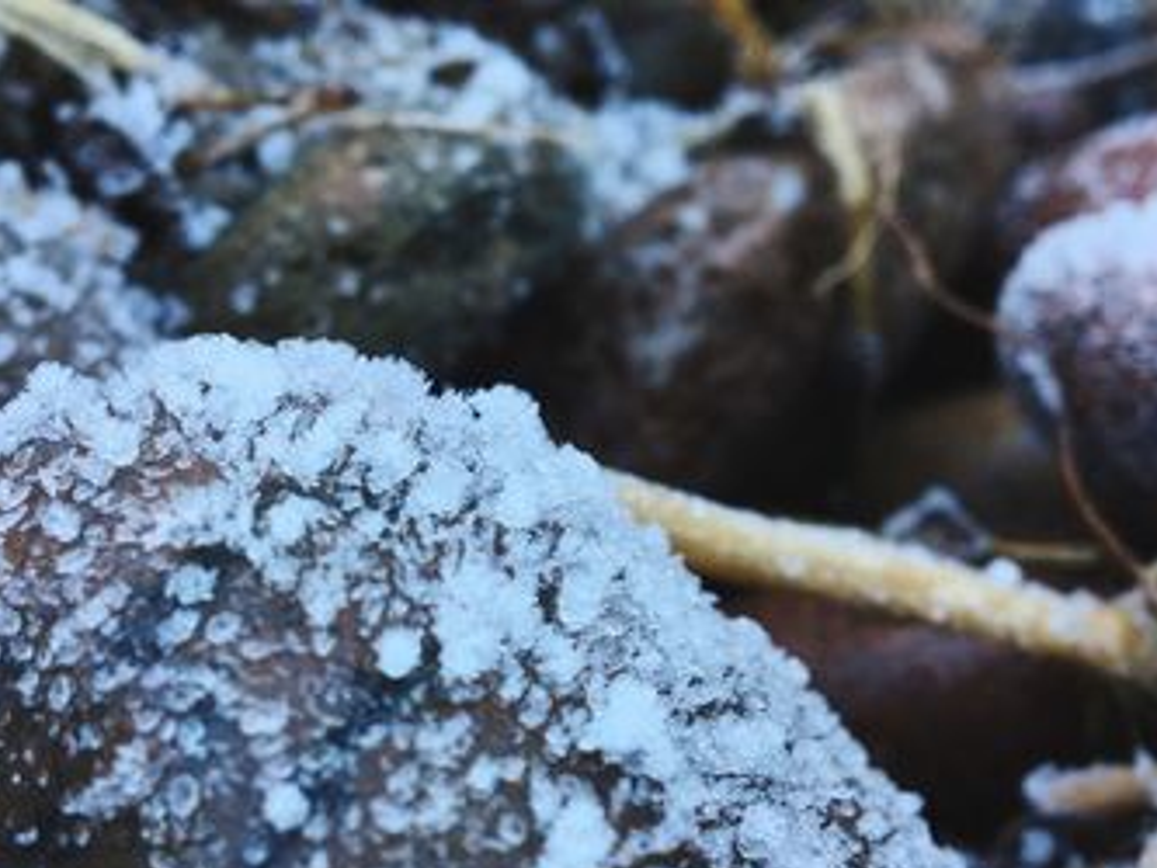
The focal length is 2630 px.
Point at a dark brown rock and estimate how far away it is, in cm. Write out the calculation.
Location: (394, 241)
Endpoints: (185, 286), (581, 203)
Span in pixels = √((581 − 185)² + (286 − 203)²) = 405 px
True span ≈ 2.9 cm
Depth = focal length × true span / span in pixels = 2630 × 2.9 / 405 = 18.8 cm
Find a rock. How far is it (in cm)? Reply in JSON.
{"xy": [342, 703], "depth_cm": 12.7}
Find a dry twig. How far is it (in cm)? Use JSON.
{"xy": [901, 581], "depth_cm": 17.4}
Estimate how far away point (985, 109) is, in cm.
22.2
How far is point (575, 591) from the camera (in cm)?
13.3
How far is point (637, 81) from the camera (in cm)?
22.6
